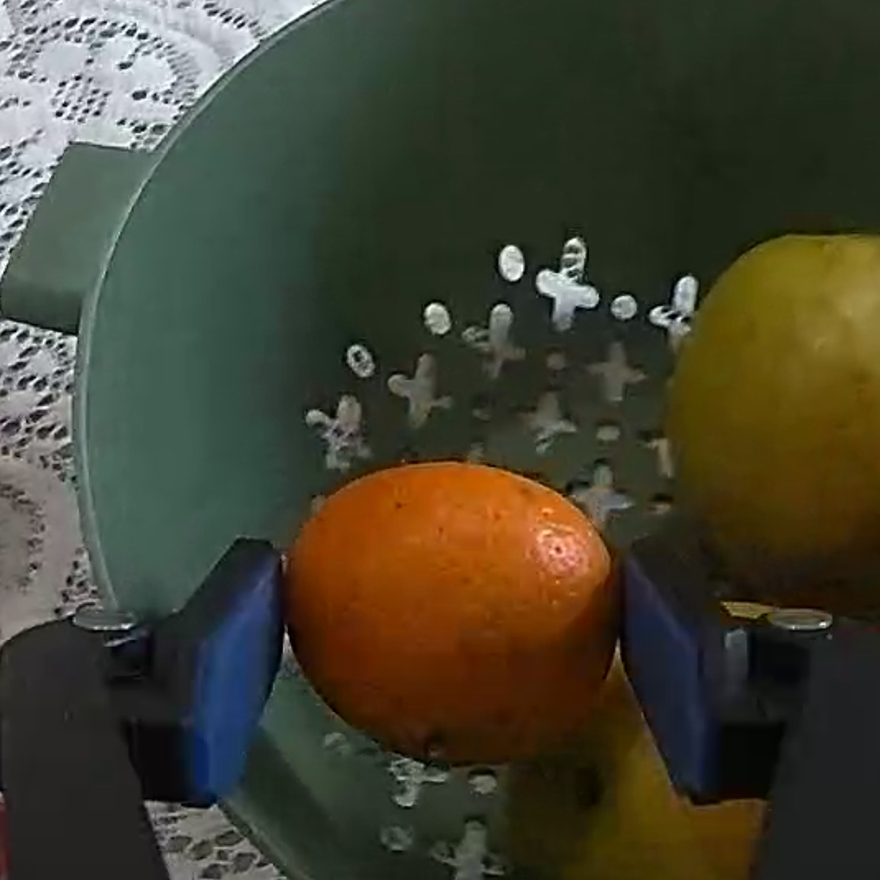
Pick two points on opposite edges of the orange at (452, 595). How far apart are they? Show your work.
Physical size: about 3.8 cm
Edge pixels: (452, 463), (452, 762)
Apparent size = 762 - 463 = 299 px
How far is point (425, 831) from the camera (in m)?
0.20
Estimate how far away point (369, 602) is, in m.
0.14
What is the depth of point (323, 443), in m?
0.24
